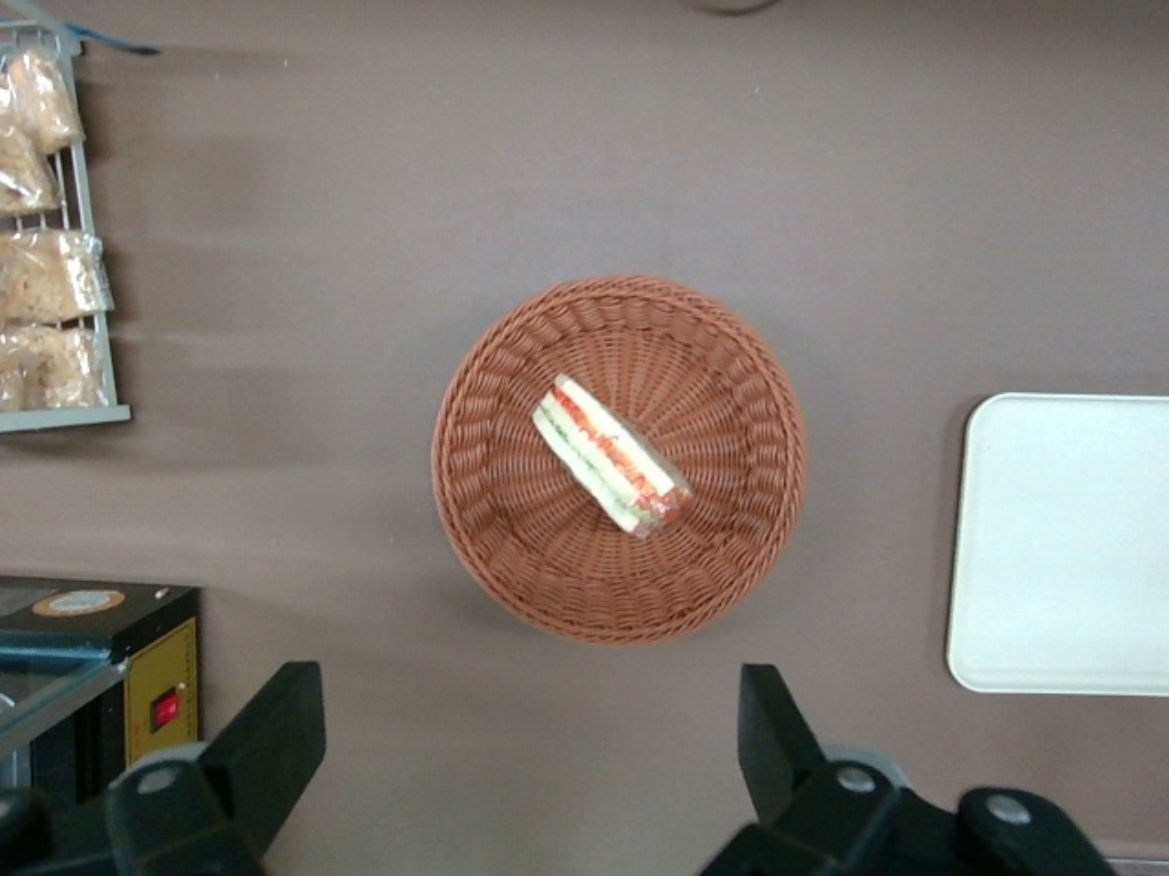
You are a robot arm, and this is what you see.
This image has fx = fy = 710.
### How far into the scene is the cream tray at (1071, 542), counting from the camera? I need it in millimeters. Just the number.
613

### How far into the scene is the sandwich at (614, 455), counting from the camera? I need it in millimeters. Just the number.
508

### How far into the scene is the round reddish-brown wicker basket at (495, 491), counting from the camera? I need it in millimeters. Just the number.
599

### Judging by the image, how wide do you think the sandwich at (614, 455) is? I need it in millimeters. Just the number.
53

